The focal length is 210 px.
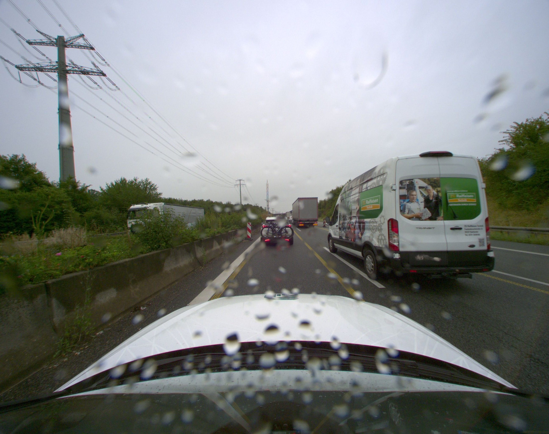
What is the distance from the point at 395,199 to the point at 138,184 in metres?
42.0

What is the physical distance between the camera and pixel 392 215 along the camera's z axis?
157 inches

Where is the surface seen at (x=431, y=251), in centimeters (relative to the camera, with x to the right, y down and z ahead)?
(274, 63, 368)

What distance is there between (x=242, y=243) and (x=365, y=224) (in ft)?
27.9

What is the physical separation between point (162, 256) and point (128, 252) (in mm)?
694

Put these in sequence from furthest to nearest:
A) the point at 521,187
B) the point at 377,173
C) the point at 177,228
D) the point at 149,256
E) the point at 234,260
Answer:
1. the point at 521,187
2. the point at 234,260
3. the point at 177,228
4. the point at 377,173
5. the point at 149,256

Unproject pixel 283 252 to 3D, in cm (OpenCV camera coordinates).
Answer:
(23, 155, 885)

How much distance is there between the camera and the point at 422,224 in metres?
3.74

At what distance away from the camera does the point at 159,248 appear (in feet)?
16.5

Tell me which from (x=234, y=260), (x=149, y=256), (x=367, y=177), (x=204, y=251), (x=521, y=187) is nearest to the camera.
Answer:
(x=149, y=256)

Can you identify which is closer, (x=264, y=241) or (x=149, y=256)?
(x=149, y=256)

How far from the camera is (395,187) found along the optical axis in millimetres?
3946

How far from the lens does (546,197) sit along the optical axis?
15393mm

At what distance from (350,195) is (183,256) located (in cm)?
521

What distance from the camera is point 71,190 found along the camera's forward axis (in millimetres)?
32321

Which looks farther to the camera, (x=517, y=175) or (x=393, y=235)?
(x=517, y=175)

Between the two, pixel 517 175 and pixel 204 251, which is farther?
pixel 517 175

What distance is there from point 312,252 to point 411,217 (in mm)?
5244

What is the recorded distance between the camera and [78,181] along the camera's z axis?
31.8m

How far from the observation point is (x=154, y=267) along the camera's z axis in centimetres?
432

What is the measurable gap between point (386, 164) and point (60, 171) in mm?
98382

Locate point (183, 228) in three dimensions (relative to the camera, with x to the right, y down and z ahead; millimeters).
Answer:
(-2949, 375, 6377)

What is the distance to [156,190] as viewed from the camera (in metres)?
38.1
